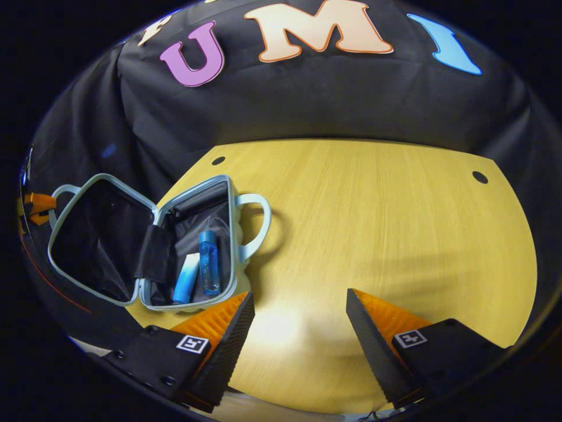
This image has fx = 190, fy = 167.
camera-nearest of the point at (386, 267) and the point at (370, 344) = The point at (370, 344)
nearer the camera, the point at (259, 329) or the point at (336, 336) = The point at (336, 336)
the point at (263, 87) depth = 18 inches
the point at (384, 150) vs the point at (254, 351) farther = The point at (384, 150)
